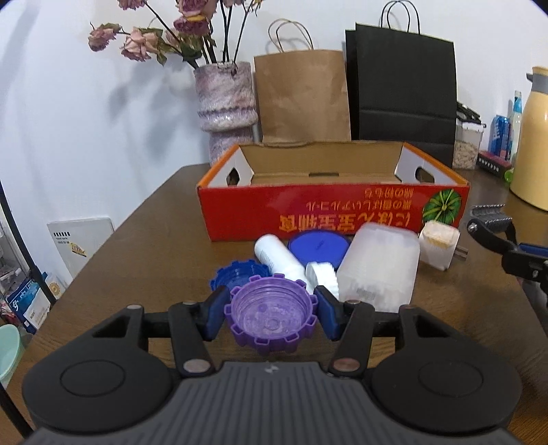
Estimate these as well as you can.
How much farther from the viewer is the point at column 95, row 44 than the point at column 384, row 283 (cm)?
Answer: 16.9 cm.
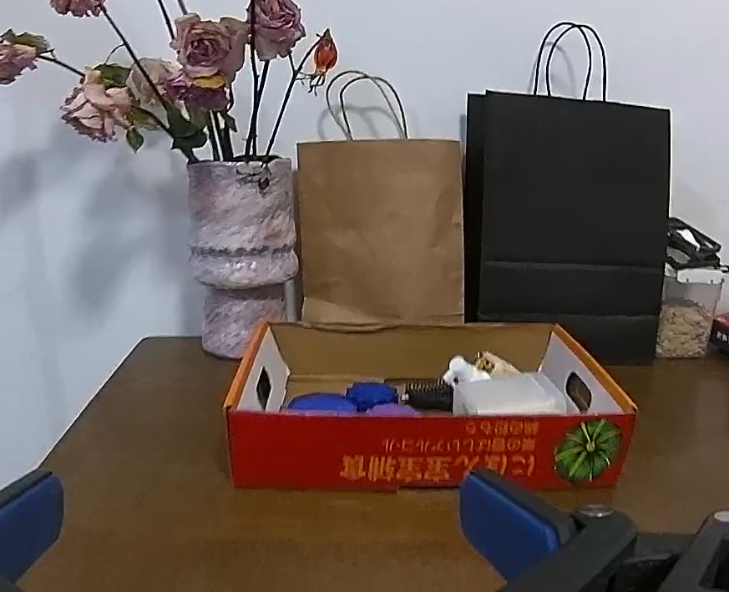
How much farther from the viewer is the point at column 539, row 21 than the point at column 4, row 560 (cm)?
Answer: 67.3 cm.
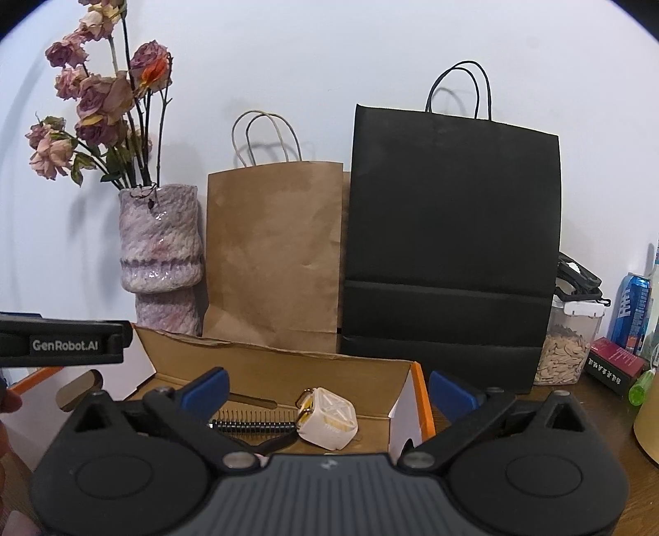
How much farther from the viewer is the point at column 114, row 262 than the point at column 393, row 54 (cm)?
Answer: 17.1 cm.
